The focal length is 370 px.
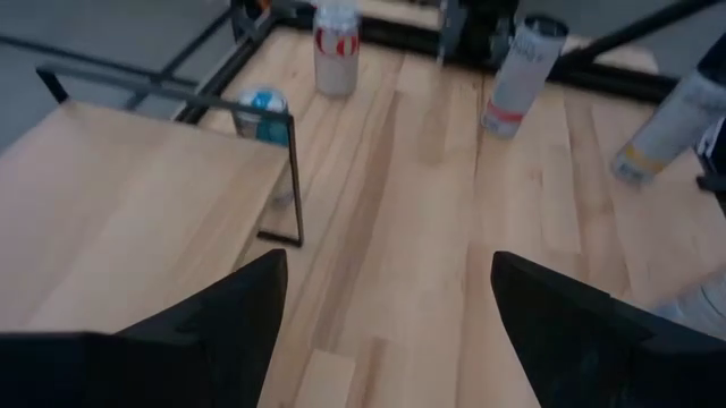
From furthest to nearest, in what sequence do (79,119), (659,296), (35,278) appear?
(659,296) → (79,119) → (35,278)

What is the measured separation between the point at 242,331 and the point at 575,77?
2.407 ft

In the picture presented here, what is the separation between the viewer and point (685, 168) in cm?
54.1

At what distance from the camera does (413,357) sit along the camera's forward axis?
1.131 feet

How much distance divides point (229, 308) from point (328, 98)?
1.754ft

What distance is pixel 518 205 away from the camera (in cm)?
46.8

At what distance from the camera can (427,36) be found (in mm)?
680

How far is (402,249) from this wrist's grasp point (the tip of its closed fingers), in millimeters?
308

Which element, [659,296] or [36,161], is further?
[659,296]

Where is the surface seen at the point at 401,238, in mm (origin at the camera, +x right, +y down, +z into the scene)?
(41, 35, 423)

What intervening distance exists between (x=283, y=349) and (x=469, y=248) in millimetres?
228

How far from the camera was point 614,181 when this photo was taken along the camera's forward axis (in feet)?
1.67

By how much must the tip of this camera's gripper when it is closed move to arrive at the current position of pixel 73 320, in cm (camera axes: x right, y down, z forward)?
(-16.9, 4.2, 8.8)

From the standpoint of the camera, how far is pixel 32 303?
201 millimetres

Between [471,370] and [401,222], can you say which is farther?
[401,222]

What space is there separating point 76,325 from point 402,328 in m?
0.26

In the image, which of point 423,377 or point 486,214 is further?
point 486,214

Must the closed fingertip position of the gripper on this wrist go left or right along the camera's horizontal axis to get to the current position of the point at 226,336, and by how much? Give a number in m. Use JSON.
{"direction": "left", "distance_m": 0.036}

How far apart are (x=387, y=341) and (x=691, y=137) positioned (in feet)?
1.43

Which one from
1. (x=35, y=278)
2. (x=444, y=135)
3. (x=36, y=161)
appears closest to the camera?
(x=35, y=278)

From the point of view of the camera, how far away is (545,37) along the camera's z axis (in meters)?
0.42

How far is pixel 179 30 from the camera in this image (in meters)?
2.28

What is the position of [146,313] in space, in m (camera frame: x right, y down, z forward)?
(-0.122, 0.059, 0.204)

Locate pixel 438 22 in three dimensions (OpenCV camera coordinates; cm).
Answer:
(14.6, -37.1, 72.9)

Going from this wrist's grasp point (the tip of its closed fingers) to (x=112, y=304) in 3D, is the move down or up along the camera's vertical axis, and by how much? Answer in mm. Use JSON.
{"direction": "down", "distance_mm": 35}

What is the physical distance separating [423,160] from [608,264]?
0.26m

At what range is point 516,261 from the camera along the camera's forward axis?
9.8cm
